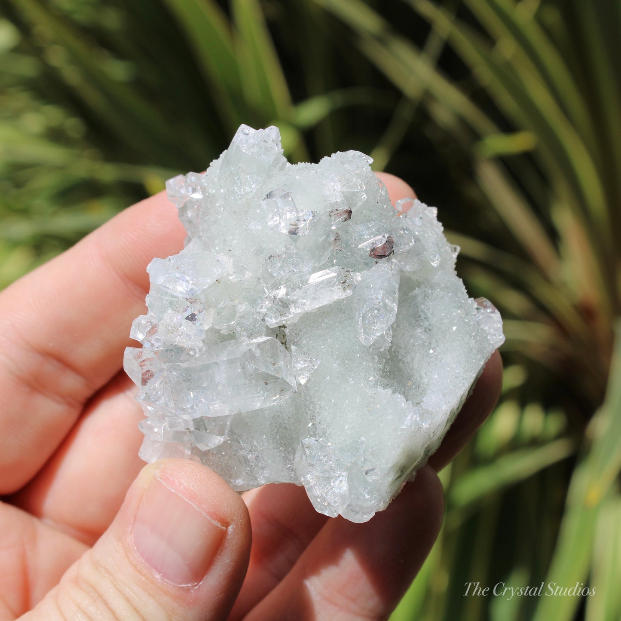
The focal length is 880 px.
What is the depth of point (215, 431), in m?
0.123
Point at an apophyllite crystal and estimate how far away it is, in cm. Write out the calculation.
Location: (305, 330)
Edge pixels: (218, 160), (392, 495)
Size in the image = sqrt((392 - 218)^2 + (495 - 160)^2) = 377 px
True size: about 5.2 cm
Depth = focal length * true size / size in the image = 880 * 5.2 / 377 = 12.1 cm
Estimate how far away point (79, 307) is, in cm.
15.7
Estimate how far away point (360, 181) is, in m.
0.121
